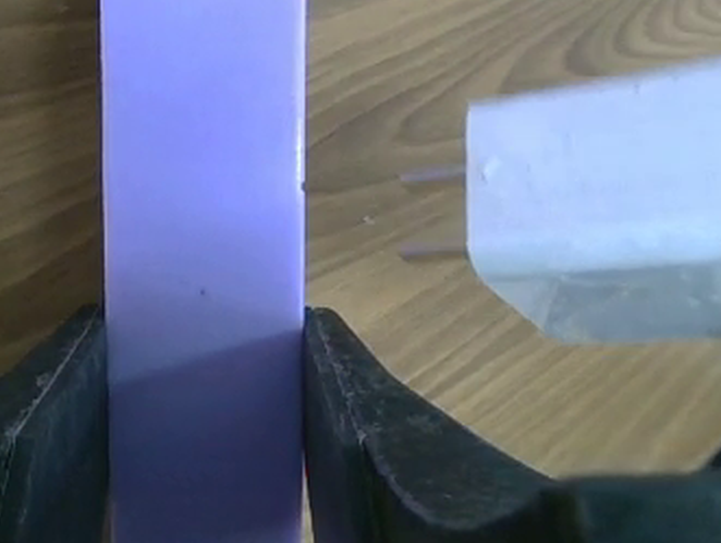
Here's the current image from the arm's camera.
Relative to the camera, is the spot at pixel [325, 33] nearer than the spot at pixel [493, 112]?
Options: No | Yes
No
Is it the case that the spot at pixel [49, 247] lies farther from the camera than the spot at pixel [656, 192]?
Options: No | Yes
Yes
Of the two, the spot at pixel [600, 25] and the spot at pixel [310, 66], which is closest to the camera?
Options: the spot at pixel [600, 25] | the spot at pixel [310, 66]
the spot at pixel [310, 66]
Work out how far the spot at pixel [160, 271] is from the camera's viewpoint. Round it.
5 in.
